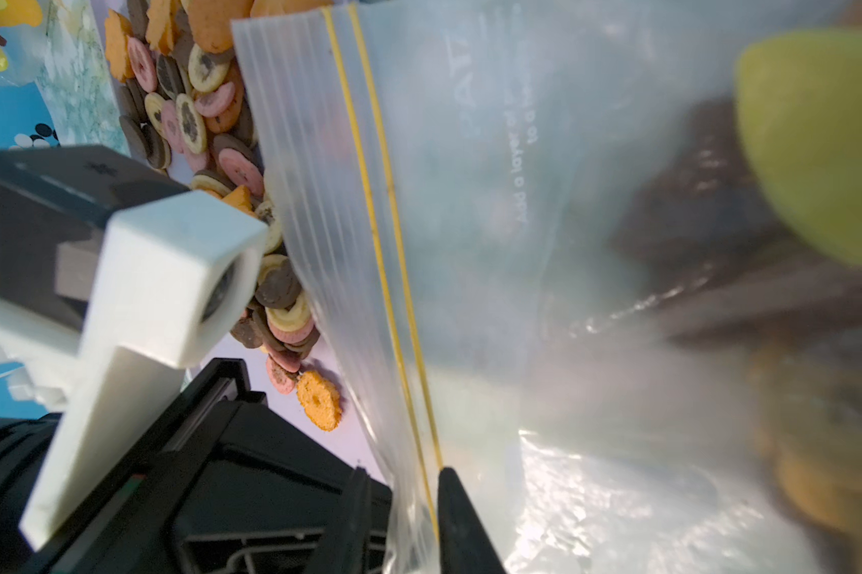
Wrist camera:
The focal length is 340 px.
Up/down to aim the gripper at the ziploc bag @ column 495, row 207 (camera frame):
up
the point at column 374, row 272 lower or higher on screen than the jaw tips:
higher
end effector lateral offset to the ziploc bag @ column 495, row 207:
3.6 cm right
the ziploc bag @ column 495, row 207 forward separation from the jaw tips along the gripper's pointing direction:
6.4 cm
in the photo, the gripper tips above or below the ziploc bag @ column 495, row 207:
below
